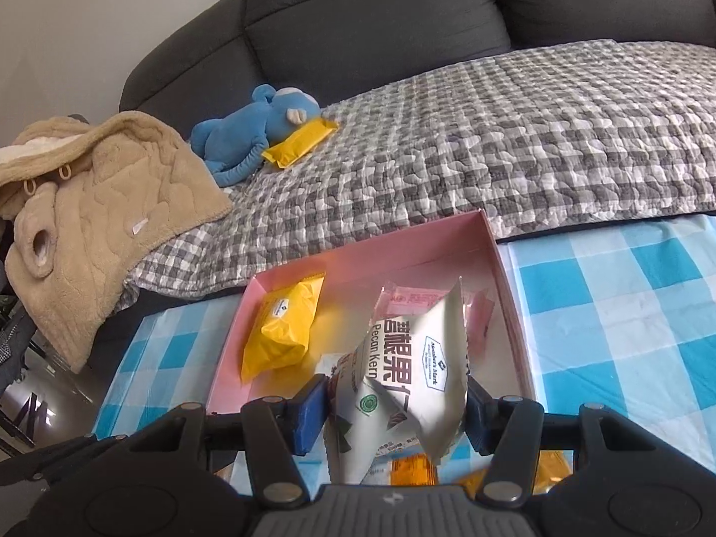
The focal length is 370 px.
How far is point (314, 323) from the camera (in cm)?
36.5
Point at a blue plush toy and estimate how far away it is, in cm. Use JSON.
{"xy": [232, 144], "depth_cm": 64.4}
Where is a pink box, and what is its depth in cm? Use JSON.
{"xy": [429, 255], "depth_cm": 36.2}
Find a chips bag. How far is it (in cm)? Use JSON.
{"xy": [279, 334], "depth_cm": 31.3}
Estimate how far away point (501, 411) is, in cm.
9.6
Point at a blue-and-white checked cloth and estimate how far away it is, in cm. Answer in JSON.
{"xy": [646, 320], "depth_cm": 24.0}
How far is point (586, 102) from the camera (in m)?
0.353
